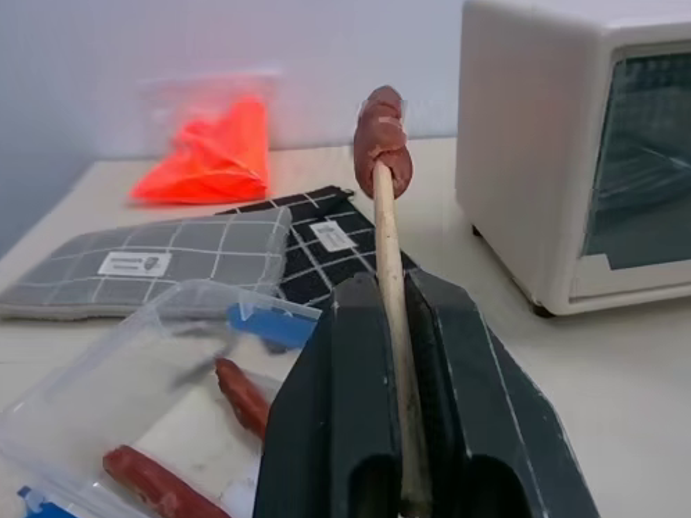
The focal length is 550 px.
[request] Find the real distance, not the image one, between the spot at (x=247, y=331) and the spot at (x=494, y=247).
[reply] 19.2 cm or so.
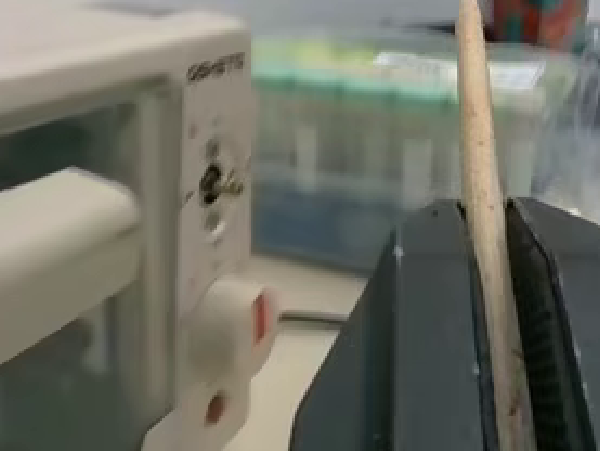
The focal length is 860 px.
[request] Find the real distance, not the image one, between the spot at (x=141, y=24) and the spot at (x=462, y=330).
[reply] 21.9 cm or so.
